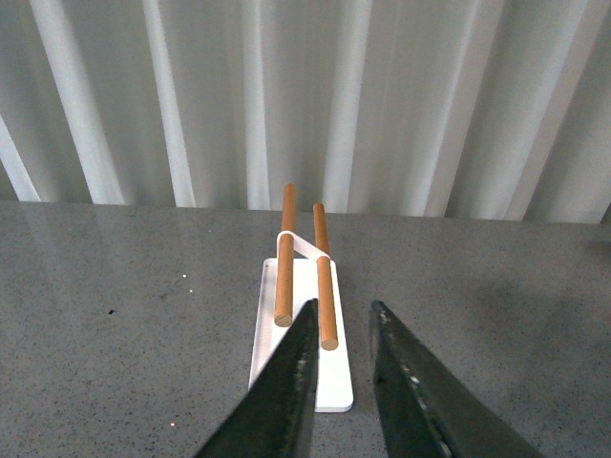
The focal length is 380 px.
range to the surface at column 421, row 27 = 580 mm
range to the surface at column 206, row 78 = 620 mm
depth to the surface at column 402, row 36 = 583 mm
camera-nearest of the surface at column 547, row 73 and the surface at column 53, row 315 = the surface at column 53, row 315
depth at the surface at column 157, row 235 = 651 mm
